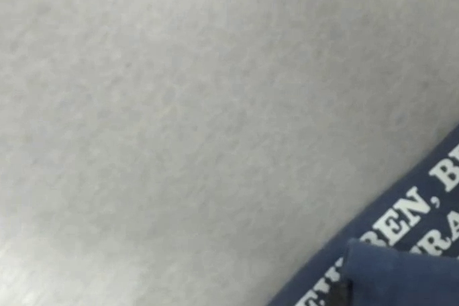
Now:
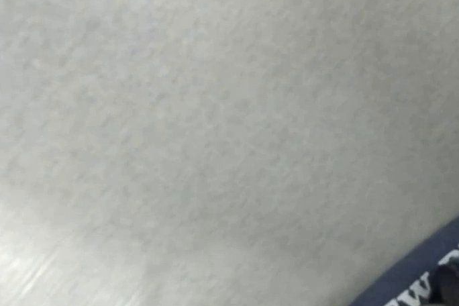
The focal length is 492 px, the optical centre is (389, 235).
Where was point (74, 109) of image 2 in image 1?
[27, 93]
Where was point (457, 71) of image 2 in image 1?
[413, 53]
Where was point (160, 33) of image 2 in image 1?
[112, 18]
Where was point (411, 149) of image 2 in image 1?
[370, 131]
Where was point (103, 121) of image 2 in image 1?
[57, 105]
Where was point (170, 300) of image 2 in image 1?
[132, 285]
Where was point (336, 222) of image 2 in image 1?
[298, 204]
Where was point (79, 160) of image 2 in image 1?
[33, 145]
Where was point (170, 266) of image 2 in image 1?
[130, 251]
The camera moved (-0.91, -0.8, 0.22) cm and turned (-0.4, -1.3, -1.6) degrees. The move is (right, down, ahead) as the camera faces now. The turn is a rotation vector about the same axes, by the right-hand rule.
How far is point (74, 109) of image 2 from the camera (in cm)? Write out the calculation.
In image 1: (27, 93)
Lens distortion: small
Without the rotation = (27, 93) rotated by (0.4, 1.3, 1.6) degrees = (47, 82)
Shift in x = 47 − 74 = -27 px
Pixels from centre = 47 − 389 = -342 px
Depth = (focal length × move right − pixels from centre × move ahead) / shift = (492 × (-0.91) − (-342) × 0.22) / (-27) = (-447.72 − (-75.24)) / (-27) = -372.48 / (-27) = 13.8 cm
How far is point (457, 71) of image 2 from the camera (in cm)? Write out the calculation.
In image 1: (413, 53)
Lens distortion: small
Without the rotation = (413, 53) rotated by (0.4, 1.3, 1.6) degrees = (429, 50)
Shift in x = 429 − 457 = -28 px
Pixels from centre = 429 − 389 = 40 px
Depth = (focal length × move right − pixels from centre × move ahead) / shift = (492 × (-0.91) − 40 × 0.22) / (-28) = (-447.72 − 8.8) / (-28) = -456.52 / (-28) = 16.3 cm
